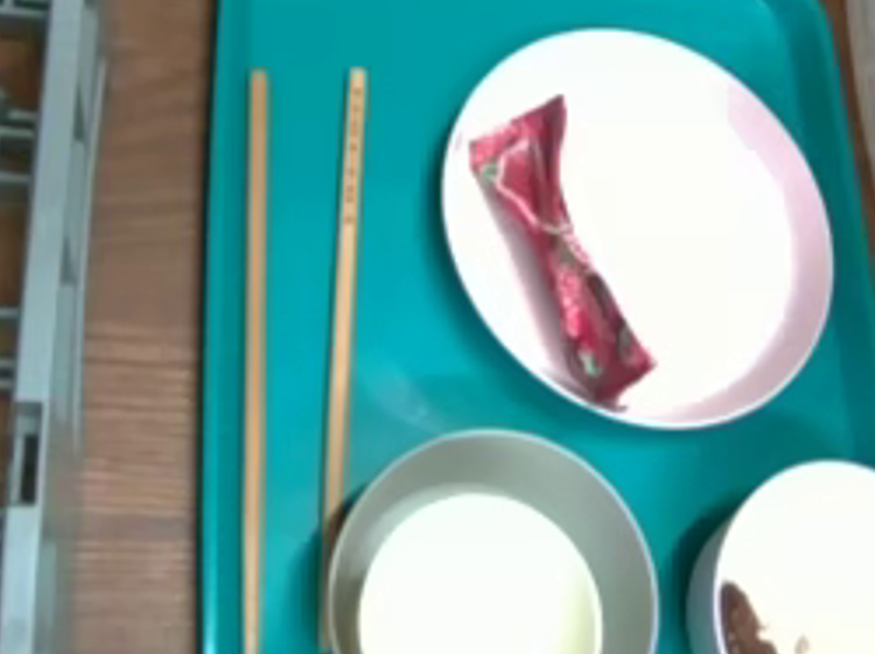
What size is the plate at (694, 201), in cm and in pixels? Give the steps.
Physical size ≈ 18.5 cm
Edges: (542, 39), (731, 418)
Size in pixels = √((731 − 542)² + (418 − 39)²) = 424 px
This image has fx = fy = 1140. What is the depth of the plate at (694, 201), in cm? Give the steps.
Distance = focal length × physical size ÷ size in pixels = 1140 × 18.5 ÷ 424 = 49.7 cm
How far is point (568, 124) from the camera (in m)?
0.51
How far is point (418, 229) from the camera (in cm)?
48.1
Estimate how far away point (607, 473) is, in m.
0.47
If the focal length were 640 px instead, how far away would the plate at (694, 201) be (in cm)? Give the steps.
Distance = focal length × physical size ÷ size in pixels = 640 × 18.5 ÷ 424 = 27.9 cm
